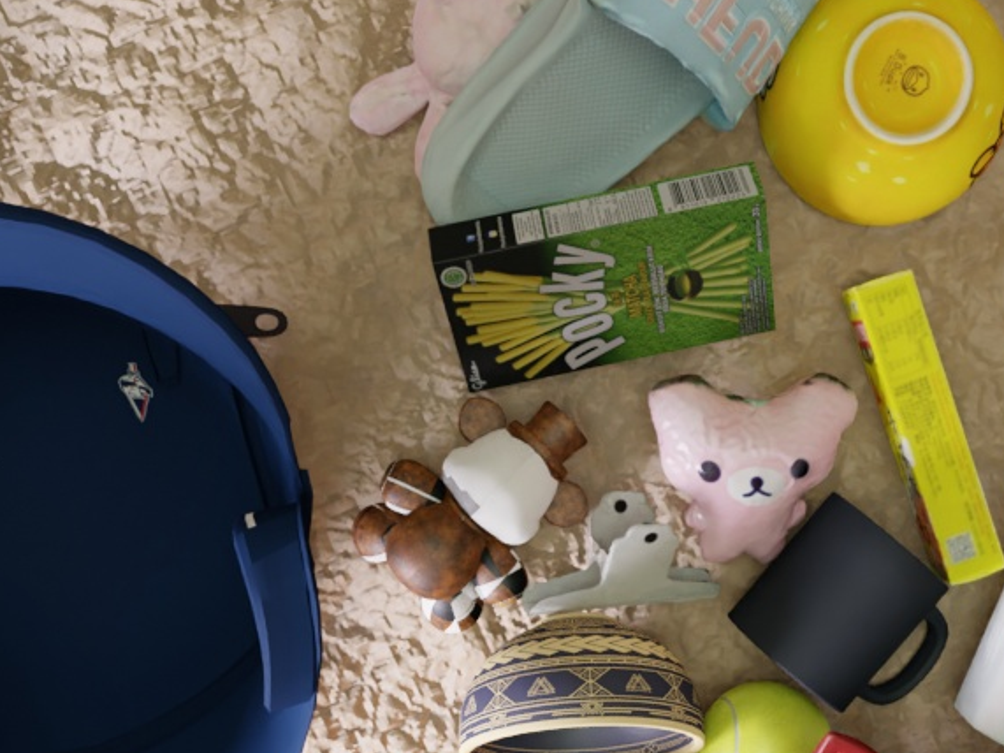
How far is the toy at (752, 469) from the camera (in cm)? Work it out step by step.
Edge pixels: (648, 409), (857, 409)
Physical size ≈ 9.9 cm
Size in pixels = 857 - 648 = 209 px
Focal length ≈ 1610 px
Depth = focal length × physical size / size in pixels = 1610 × 9.9 / 209 = 76.3 cm
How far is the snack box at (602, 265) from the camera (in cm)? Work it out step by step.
Edge pixels: (444, 311), (770, 245)
Physical size ≈ 15.2 cm
Size in pixels = √((770 - 444)² + (311 - 245)²) = 333 px
Depth = focal length × physical size / size in pixels = 1610 × 15.2 / 333 = 73.5 cm
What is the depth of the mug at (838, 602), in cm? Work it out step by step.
Edge pixels: (778, 553), (926, 675)
Physical size ≈ 9.1 cm
Size in pixels = √((926 - 778)² + (675 - 553)²) = 192 px
Depth = focal length × physical size / size in pixels = 1610 × 9.1 / 192 = 76.3 cm
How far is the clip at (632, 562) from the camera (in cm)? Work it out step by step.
Edge pixels: (520, 604), (716, 582)
Physical size ≈ 9.3 cm
Size in pixels = √((716 - 520)² + (604 - 582)²) = 197 px
Depth = focal length × physical size / size in pixels = 1610 × 9.3 / 197 = 76.0 cm
